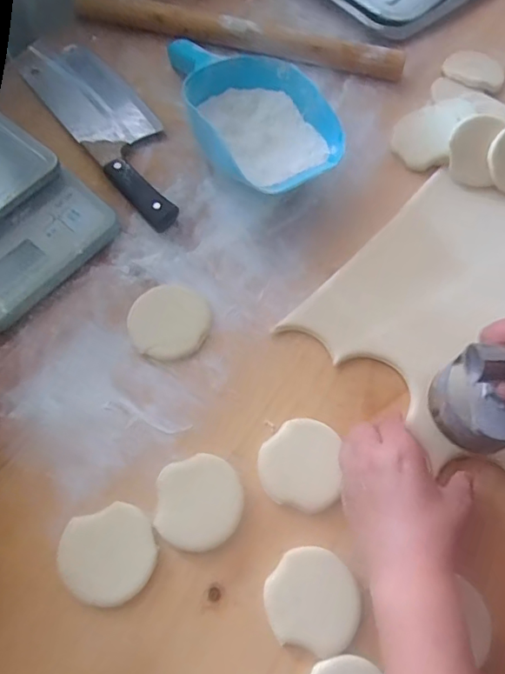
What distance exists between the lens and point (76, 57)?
0.632m

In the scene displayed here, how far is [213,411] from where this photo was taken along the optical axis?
459mm

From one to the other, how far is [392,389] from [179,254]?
23.8cm

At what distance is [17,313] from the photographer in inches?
18.84

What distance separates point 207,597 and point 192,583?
14mm

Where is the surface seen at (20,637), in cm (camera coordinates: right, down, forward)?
(-17.0, 21.9, 38.8)

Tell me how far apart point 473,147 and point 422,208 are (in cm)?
8.1

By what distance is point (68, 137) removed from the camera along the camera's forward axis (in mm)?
581

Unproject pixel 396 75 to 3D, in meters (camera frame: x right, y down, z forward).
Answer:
(0.163, -0.296, 0.601)

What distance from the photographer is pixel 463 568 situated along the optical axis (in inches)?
15.91

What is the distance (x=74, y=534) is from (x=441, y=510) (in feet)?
0.876

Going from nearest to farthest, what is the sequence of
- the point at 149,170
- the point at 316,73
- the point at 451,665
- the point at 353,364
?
the point at 451,665
the point at 353,364
the point at 149,170
the point at 316,73

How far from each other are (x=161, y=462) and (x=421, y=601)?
0.715 feet

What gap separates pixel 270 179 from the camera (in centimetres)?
50.3

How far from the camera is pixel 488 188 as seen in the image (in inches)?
21.23

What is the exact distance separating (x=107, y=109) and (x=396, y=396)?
439mm

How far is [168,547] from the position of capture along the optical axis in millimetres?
409

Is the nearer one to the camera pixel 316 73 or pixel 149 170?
pixel 149 170

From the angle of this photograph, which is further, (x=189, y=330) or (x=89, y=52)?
(x=89, y=52)

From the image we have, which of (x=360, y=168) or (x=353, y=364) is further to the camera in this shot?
(x=360, y=168)

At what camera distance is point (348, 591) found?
1.296ft

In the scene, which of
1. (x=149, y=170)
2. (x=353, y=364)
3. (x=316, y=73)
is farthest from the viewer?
(x=316, y=73)

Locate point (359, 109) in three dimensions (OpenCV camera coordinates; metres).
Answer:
(0.122, -0.260, 0.605)
